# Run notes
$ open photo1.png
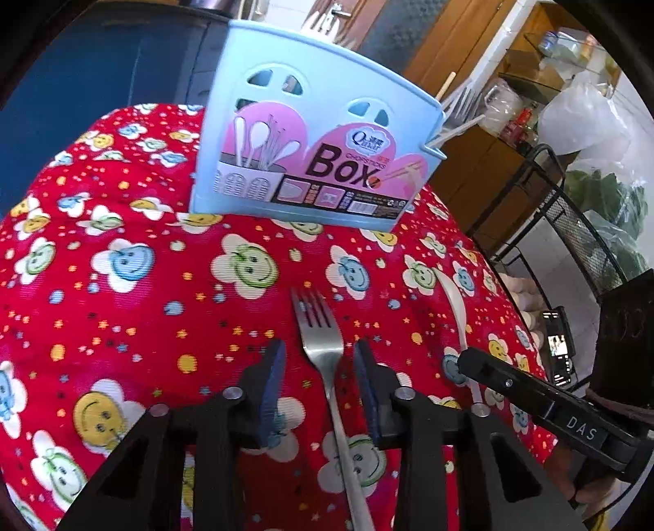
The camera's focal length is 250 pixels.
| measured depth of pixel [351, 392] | 12.5 centimetres. |
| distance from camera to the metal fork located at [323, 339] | 13.1 centimetres. |
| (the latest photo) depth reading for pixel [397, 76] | 10.9 centimetres. |
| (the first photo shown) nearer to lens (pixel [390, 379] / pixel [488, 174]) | Pixel [390, 379]. |
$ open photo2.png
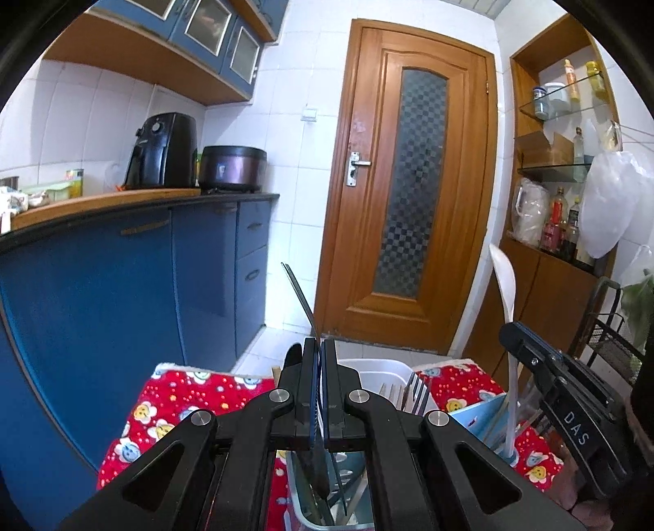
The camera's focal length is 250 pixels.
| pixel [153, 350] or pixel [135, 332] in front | Pixel [135, 332]. |
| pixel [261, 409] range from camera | 6.9 centimetres. |
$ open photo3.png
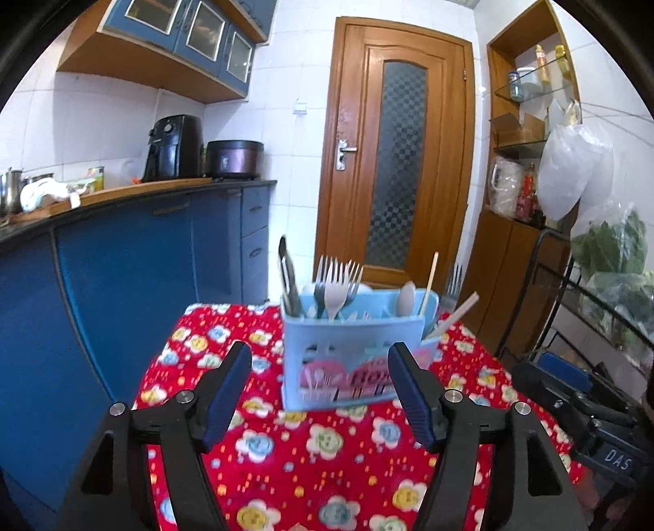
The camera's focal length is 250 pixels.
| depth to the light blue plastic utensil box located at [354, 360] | 24.8 centimetres. |
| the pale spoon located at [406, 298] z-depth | 30.1 centimetres. |
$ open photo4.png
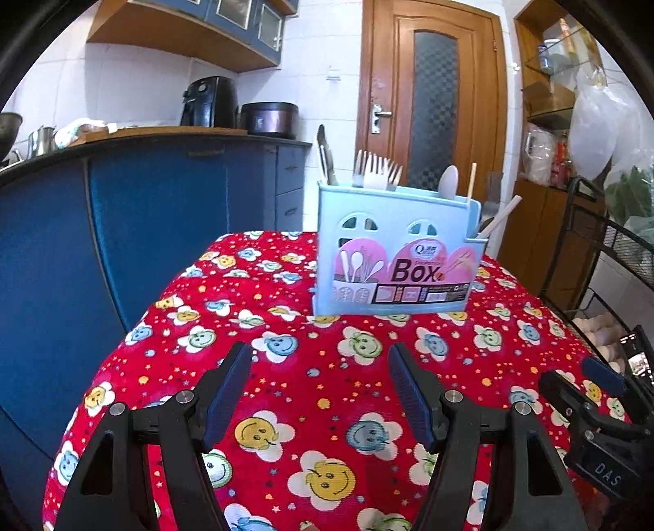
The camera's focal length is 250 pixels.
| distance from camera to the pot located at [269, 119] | 102.4 centimetres. |
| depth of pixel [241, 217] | 87.3 centimetres. |
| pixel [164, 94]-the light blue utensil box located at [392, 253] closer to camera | The light blue utensil box located at [392, 253]. |
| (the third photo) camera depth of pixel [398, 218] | 138.1 centimetres. |
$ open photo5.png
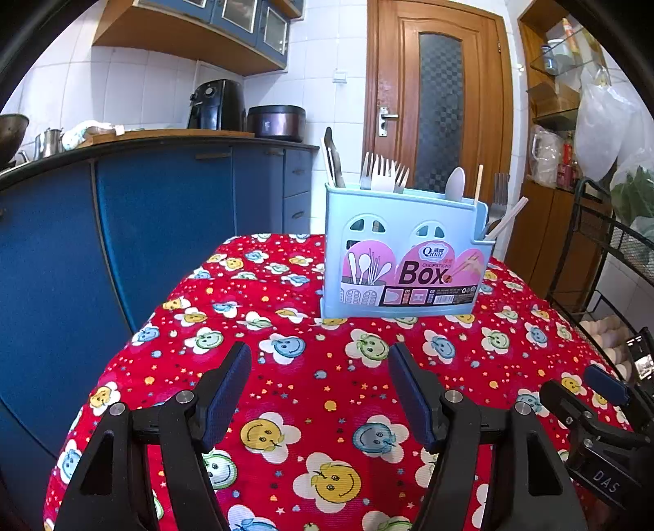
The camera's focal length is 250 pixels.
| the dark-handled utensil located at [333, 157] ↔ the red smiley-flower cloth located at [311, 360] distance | 19.8 centimetres. |
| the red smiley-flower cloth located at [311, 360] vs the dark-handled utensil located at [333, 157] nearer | The red smiley-flower cloth. |
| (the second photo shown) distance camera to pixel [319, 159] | 117.5 centimetres. |
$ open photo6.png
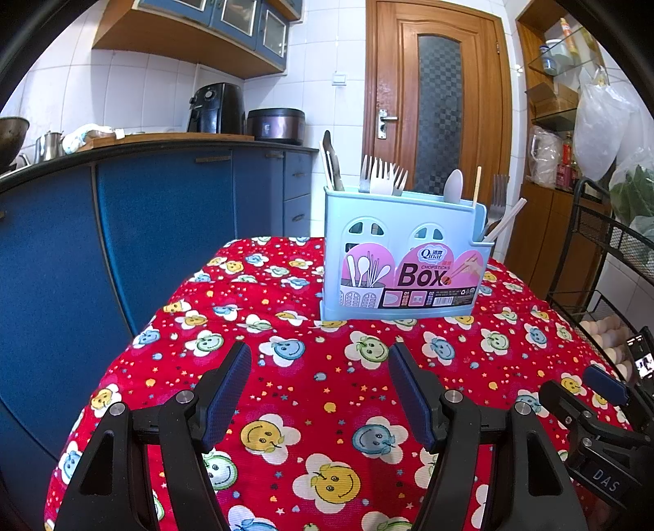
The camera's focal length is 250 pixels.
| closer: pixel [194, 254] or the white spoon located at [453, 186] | The white spoon located at [453, 186]. |
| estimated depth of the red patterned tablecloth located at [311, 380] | 19.1 centimetres. |
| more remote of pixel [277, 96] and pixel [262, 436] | Pixel [277, 96]. |
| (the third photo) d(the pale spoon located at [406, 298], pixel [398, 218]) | 119.3 centimetres. |
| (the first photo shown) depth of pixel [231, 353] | 11.5 centimetres. |
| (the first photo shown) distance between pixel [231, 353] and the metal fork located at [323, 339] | 4.8 centimetres. |
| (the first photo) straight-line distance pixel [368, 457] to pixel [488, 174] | 104.3 centimetres. |
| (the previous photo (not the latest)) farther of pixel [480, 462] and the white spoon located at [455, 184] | The white spoon located at [455, 184]. |
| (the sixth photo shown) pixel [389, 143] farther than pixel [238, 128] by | 32.3 centimetres. |
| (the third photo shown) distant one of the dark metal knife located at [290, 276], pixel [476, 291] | Pixel [476, 291]. |
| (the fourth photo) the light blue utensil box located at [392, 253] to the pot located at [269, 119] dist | 114.3 centimetres. |
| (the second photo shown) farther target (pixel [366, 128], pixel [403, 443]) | Pixel [366, 128]. |
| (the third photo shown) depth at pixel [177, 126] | 71.0 centimetres. |
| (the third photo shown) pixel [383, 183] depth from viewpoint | 131.6 centimetres. |
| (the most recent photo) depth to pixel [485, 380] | 18.1 centimetres. |
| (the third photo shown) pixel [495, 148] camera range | 98.0 centimetres. |
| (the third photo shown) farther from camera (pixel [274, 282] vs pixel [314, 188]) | Pixel [274, 282]. |
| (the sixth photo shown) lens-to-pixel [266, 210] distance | 98.2 centimetres. |
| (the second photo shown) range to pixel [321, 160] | 117.5 centimetres. |
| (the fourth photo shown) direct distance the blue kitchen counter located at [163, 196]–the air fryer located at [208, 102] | 54.5 centimetres. |
